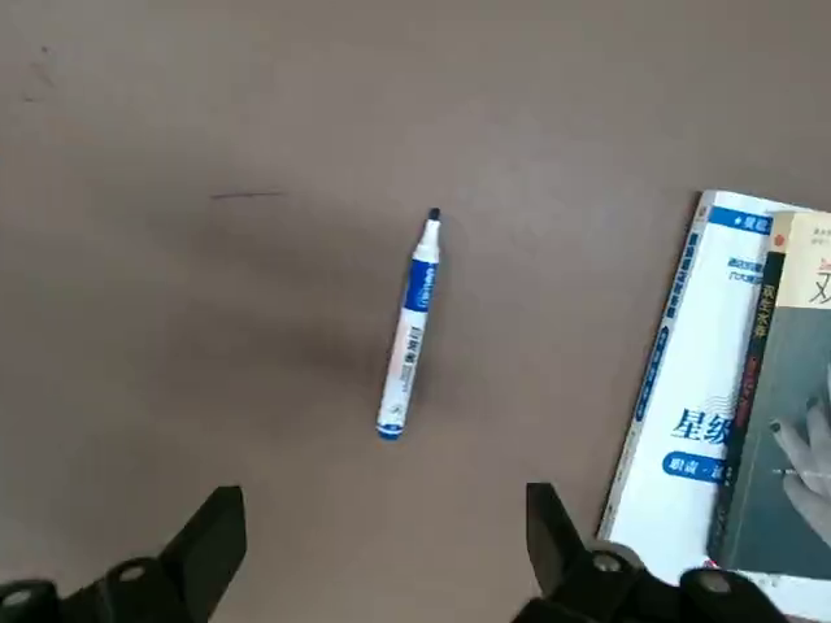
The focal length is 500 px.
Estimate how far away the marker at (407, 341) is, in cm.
28.8
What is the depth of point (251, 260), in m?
0.290
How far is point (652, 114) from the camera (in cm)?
27.2
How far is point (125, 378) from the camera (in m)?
0.304
